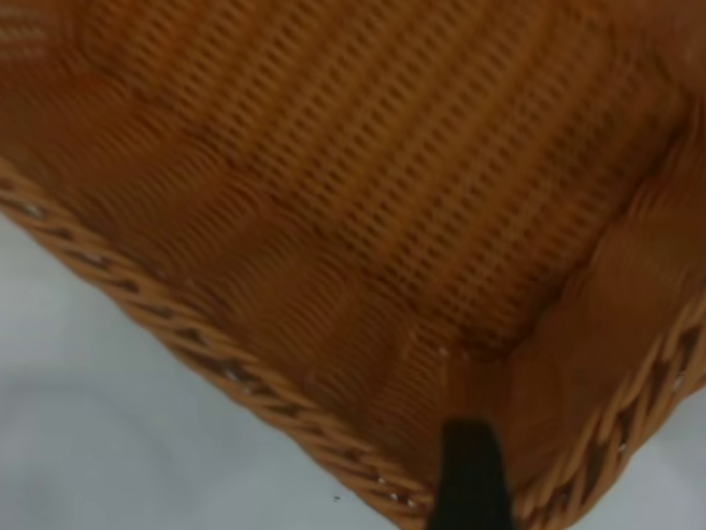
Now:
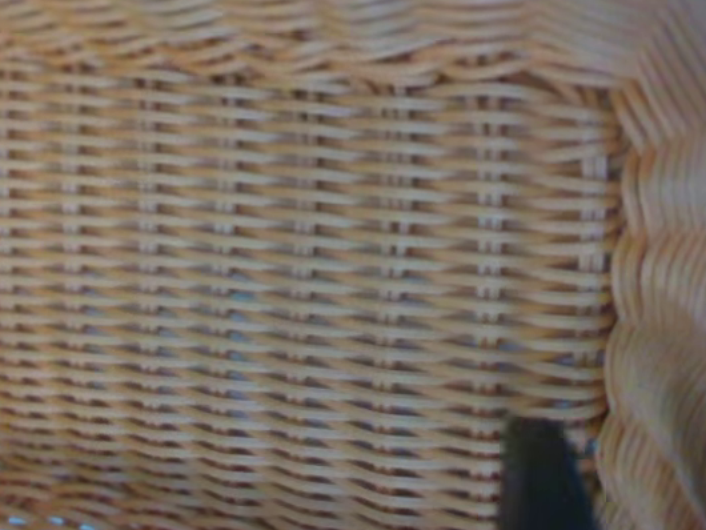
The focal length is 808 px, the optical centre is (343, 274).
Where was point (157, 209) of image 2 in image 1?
out of view
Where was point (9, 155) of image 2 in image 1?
out of view
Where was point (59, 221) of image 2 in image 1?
out of view
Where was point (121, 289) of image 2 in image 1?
out of view
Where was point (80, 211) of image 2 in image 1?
out of view
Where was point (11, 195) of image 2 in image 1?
out of view
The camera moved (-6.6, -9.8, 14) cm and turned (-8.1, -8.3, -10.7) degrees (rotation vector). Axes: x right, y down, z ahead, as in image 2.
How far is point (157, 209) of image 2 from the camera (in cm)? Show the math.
Match in image 1: out of view, so can't triangulate
Depth ~ 21.9 cm
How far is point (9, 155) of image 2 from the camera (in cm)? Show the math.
Match in image 1: out of view, so can't triangulate
Depth ~ 23.3 cm
